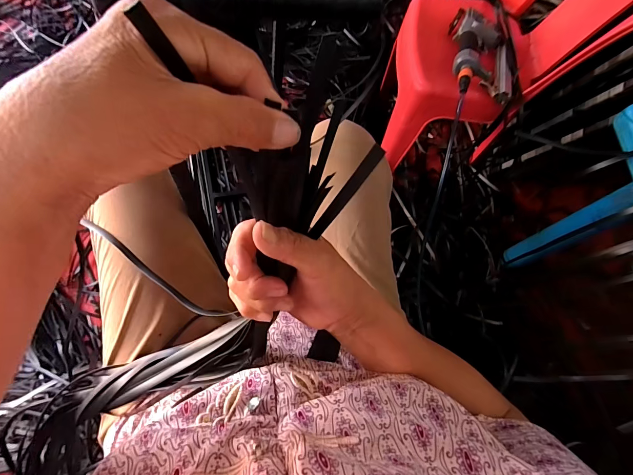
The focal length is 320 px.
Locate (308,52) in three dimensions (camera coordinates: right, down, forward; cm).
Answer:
(-2.6, -63.4, 111.2)

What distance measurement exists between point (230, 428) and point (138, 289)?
24.4cm

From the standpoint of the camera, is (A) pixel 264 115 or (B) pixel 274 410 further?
(B) pixel 274 410

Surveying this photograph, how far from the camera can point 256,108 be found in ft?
0.515

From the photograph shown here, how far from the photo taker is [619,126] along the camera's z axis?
1.766 ft

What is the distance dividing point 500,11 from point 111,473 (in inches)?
44.05

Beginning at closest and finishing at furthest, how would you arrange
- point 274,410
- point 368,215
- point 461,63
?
point 274,410, point 368,215, point 461,63

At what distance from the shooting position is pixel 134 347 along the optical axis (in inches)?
15.06

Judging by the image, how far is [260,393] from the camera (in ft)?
0.840

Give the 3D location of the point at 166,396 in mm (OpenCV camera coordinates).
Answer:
(-155, 164, 338)

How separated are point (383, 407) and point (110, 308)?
1.113 ft

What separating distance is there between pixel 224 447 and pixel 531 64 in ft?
3.352

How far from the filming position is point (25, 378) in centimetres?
71.3

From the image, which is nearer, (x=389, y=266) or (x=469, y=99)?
(x=389, y=266)

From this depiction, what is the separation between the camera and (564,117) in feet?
2.525

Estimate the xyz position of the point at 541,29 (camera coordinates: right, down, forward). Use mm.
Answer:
(572, -529, 818)

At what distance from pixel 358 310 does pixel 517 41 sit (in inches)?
34.39

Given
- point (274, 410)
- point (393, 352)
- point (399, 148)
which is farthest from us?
point (399, 148)

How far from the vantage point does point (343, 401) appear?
22.4 cm

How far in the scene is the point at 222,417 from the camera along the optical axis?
0.250 m

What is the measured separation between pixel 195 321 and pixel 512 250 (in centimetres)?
86.1

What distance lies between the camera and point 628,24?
0.578 m
